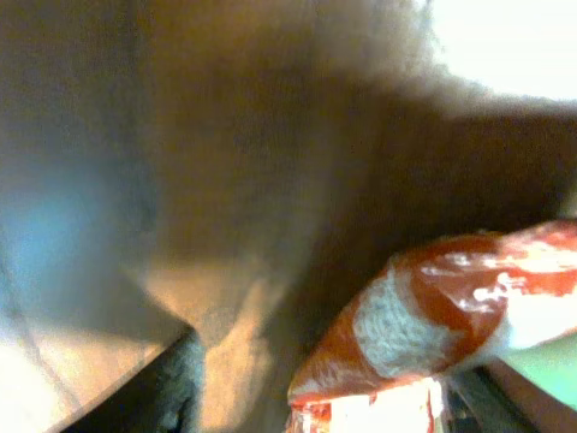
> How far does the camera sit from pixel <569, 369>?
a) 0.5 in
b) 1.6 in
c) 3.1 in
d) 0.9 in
c) 3.1 in
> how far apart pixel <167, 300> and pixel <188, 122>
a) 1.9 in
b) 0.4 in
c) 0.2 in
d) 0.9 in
a) 1.9 in
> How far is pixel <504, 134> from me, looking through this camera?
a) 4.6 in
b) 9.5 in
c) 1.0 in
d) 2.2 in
d) 2.2 in
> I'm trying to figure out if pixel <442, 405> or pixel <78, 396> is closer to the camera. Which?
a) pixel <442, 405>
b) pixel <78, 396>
a) pixel <442, 405>
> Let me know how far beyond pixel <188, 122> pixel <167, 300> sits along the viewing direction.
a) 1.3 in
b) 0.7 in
a) 1.3 in
